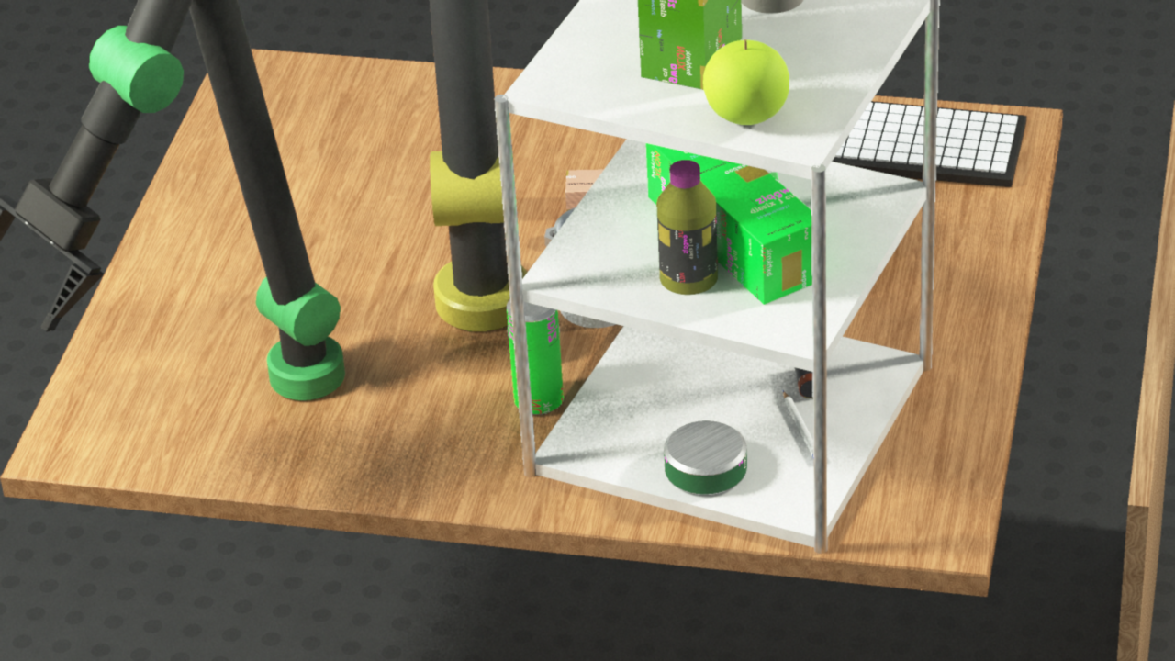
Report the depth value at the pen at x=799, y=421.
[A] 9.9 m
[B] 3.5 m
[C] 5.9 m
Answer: B
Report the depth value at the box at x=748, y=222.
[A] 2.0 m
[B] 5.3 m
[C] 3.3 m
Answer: C
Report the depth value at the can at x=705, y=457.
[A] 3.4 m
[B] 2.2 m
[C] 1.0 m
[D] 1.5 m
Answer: A
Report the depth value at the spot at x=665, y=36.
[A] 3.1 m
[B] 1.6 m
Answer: A
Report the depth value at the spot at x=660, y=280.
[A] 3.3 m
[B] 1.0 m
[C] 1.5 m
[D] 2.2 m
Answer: A
